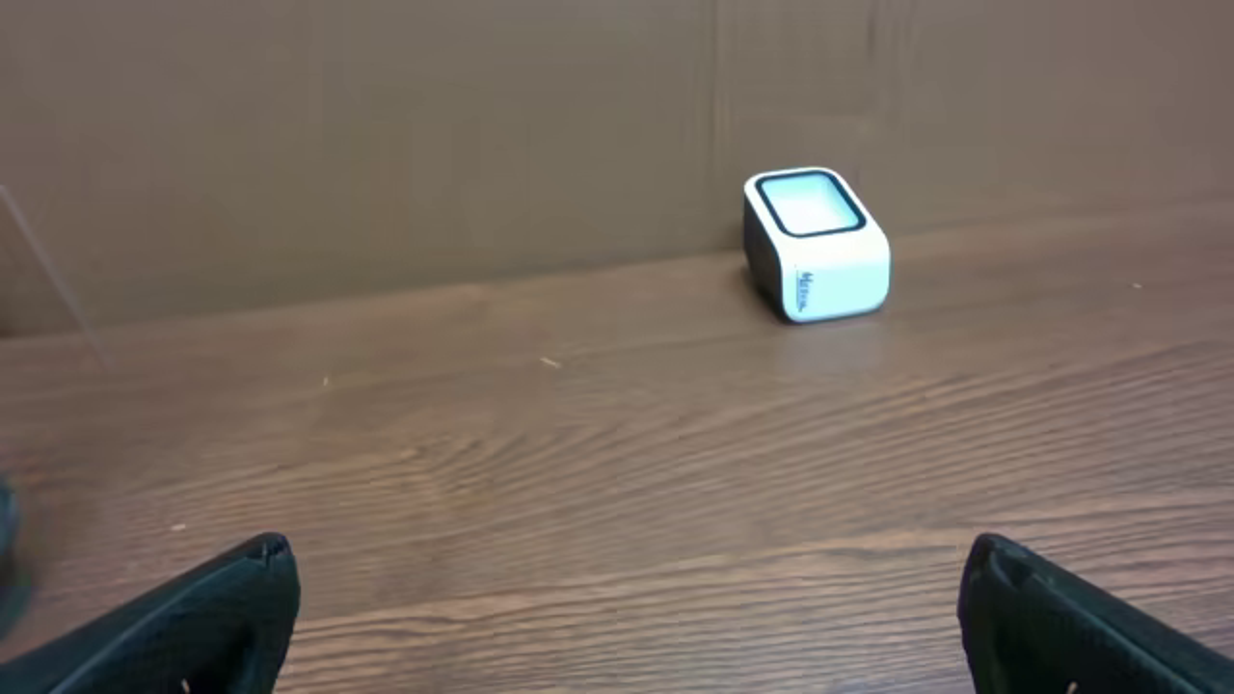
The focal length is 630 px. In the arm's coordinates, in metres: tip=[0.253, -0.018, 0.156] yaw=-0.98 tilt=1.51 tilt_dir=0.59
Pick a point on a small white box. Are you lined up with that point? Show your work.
Small white box: at (816, 243)
Where the gripper would land, going straight down: below the picture
Offset right in the picture ≈ 0.145 m
Offset up in the picture ≈ 0.390 m
Picture right, in the arm's axes = (cos(yaw), sin(yaw)) = (cos(-0.98), sin(-0.98)) = (0.557, -0.830)
Picture up, in the arm's axes = (-sin(yaw), cos(yaw)) = (0.830, 0.557)
Move = offset right × picture right + offset up × picture up = 0.145 × (0.557, -0.830) + 0.390 × (0.830, 0.557) = (0.404, 0.097) m
New position = tip + move = (0.253, -0.018) + (0.404, 0.097) = (0.657, 0.079) m
Length of the move = √(0.404² + 0.097²) = 0.415 m
Lined up (within 0.02 m)? 0.415 ≥ 0.02, so no
